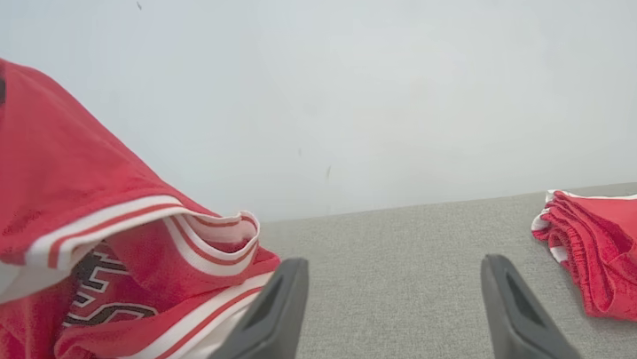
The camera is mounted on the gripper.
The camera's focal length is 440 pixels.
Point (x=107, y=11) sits 65 centimeters from the camera.
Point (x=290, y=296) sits 10 centimeters from the camera.
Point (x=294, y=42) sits 61 centimeters from the camera.
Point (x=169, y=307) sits 28 centimeters from the camera.
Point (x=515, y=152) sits 58 centimeters from the camera.
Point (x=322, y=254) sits 41 centimeters from the camera.
